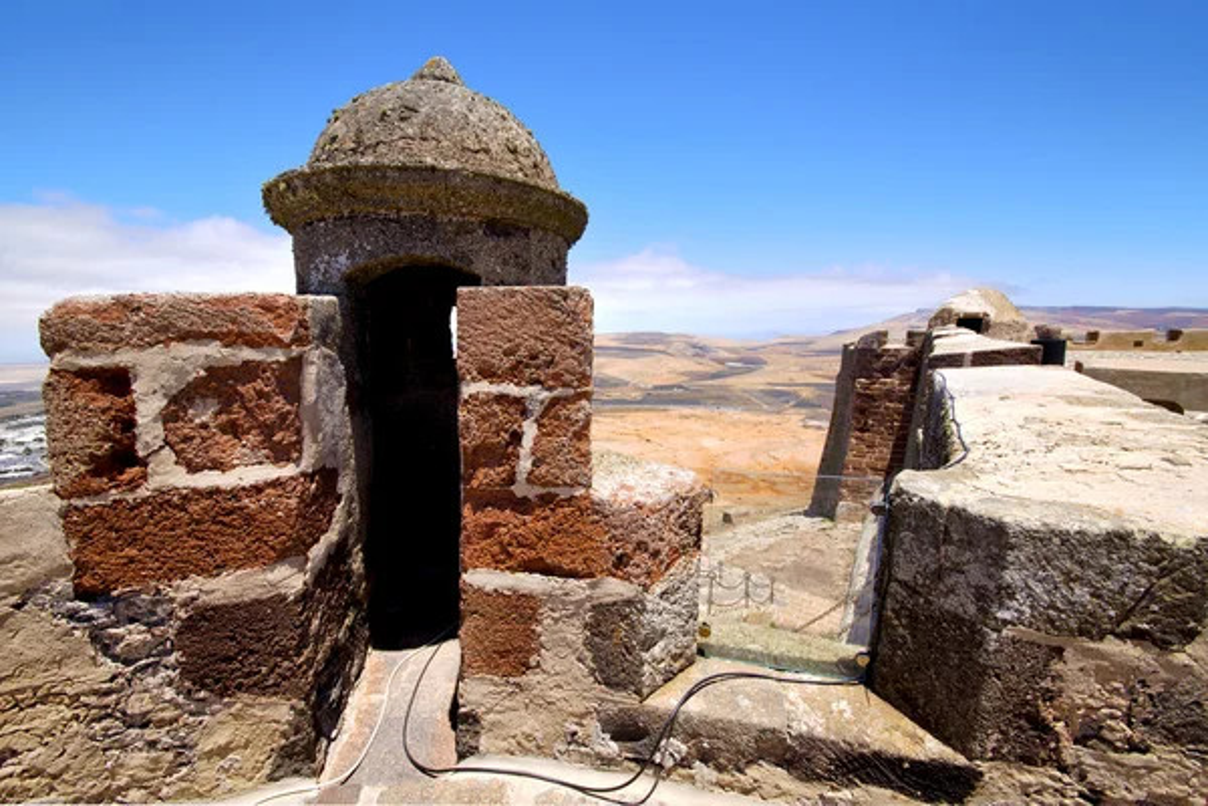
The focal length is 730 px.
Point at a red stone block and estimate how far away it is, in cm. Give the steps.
Location: (176, 321)
Opposite edges: (41, 325), (309, 319)
Apparent size = √((309 - 41)² + (325 - 319)²) = 268 px
True size ≈ 56.2 cm
Distance from the camera = focal length × true size / apparent size = 730 × 56.2 / 268 = 153.1 cm
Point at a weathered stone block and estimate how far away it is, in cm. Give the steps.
Location: (198, 530)
Opposite edges: (73, 553), (335, 506)
Apparent size = √((335 - 73)² + (553 - 506)²) = 266 px
True size ≈ 58.4 cm
Distance from the camera = focal length × true size / apparent size = 730 × 58.4 / 266 = 160.3 cm
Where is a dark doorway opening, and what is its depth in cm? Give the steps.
Location: (411, 452)
Opposite edges: (407, 266), (411, 645)
Apparent size = √((411 - 407)² + (645 - 266)²) = 379 px
True size ≈ 164.7 cm
Distance from the camera = focal length × true size / apparent size = 730 × 164.7 / 379 = 317.2 cm
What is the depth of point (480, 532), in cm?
171.9
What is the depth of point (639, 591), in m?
1.694
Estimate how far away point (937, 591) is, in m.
1.395
